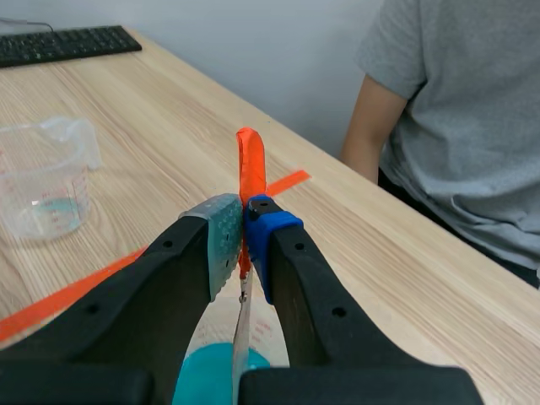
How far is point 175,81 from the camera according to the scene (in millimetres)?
617

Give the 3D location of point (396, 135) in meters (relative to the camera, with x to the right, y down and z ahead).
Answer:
(0.252, -0.135, 0.680)

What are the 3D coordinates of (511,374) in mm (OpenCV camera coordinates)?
(207, 152, 284)

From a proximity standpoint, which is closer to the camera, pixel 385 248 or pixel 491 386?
pixel 491 386

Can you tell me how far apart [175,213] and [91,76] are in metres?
0.39

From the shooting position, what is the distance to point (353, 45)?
83.2cm

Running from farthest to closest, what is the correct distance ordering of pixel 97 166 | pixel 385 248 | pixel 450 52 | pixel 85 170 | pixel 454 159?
pixel 454 159, pixel 450 52, pixel 97 166, pixel 385 248, pixel 85 170

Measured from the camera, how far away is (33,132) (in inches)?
12.66

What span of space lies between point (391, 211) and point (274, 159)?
17.3 centimetres

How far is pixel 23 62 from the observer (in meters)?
0.58

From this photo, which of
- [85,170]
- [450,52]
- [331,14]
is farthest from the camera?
[331,14]

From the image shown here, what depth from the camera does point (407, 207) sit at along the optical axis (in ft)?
1.42

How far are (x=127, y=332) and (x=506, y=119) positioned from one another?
2.140ft

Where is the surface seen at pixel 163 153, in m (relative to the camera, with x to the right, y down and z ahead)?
(-0.153, -0.065, 0.452)

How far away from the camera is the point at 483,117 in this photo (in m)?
0.56

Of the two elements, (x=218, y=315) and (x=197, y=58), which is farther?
(x=197, y=58)

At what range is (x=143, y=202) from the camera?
379mm

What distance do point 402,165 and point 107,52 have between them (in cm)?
64.4

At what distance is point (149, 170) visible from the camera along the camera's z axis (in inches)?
16.66

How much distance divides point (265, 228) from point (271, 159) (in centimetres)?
37.6

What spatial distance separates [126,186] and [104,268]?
11.9 cm

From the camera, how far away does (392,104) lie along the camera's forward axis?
2.015ft

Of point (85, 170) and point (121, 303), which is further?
point (85, 170)
